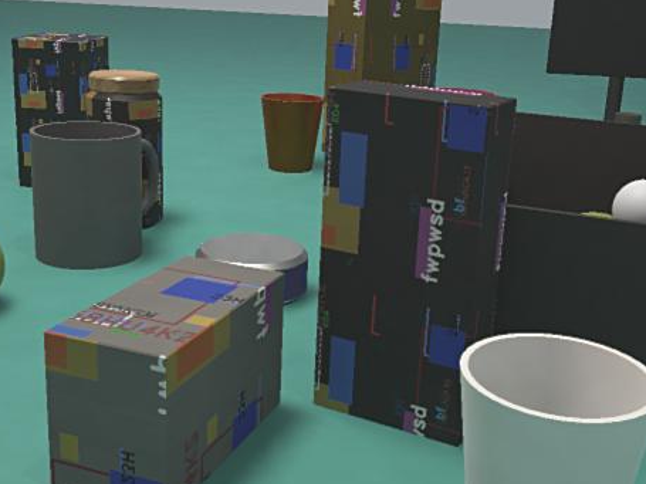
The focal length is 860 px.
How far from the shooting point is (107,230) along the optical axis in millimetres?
695

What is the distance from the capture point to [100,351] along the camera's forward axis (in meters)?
0.378

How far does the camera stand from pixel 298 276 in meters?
0.640

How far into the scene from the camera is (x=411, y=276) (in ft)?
1.460

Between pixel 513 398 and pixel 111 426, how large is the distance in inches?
6.96

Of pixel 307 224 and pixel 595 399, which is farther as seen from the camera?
pixel 307 224

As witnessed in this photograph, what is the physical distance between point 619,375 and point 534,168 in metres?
0.507

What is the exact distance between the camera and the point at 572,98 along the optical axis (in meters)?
1.925

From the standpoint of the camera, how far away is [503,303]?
0.489 meters

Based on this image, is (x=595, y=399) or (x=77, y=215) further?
(x=77, y=215)

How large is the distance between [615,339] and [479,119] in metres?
0.157

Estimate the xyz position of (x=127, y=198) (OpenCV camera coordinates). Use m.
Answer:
(-0.157, -0.036, 0.701)

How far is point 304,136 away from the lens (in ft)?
3.430

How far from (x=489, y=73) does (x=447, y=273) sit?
2.049m

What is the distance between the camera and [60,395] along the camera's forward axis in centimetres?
39.3

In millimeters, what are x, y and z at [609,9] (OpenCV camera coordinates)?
(392, -318, 1145)

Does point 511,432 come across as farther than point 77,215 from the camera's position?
No
